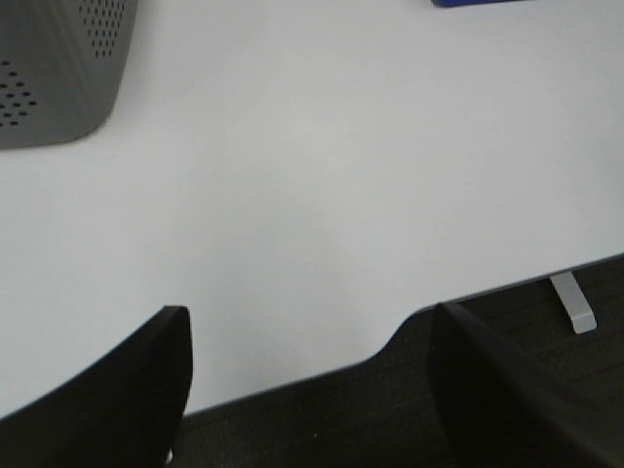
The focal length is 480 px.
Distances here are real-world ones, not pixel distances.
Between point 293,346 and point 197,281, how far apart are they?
0.078 m

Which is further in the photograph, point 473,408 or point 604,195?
point 604,195

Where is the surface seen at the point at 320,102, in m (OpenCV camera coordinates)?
(0.008, -0.093, 0.405)

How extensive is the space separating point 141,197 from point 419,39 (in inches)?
11.26

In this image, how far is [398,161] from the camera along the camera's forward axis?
38.2 centimetres

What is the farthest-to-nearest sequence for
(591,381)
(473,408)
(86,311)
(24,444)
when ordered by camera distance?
(591,381), (86,311), (473,408), (24,444)

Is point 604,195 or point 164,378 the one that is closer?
point 164,378

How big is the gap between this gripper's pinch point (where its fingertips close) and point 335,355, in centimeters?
19.9

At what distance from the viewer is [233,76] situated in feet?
1.348

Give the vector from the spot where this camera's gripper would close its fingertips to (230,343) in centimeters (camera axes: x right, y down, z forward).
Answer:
(-5.1, 5.2, 18.7)

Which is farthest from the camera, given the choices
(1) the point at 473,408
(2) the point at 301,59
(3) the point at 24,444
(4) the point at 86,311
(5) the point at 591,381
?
(5) the point at 591,381

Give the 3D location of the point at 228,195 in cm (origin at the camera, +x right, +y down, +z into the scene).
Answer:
(-6.1, -1.3, 35.7)

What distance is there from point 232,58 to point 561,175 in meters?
0.289

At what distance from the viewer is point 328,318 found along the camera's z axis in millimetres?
319

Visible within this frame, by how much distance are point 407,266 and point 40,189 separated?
0.266 metres

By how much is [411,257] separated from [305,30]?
0.772ft

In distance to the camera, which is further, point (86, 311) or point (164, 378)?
point (86, 311)

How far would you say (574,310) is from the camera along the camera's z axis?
1.092 meters

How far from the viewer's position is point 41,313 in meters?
0.306

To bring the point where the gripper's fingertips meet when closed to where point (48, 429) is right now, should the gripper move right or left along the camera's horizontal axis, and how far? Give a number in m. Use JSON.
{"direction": "left", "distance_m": 0.036}

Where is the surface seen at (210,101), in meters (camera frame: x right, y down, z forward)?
(-0.082, -0.091, 0.396)

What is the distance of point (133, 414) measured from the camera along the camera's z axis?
8.3cm

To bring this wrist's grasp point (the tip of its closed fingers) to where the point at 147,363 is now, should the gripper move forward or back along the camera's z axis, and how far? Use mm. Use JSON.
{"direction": "back", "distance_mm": 31}

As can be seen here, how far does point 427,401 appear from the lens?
1.008 m

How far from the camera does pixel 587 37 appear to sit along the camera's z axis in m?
0.464

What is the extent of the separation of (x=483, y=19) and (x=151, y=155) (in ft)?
1.099

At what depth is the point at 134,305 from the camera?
1.025 ft
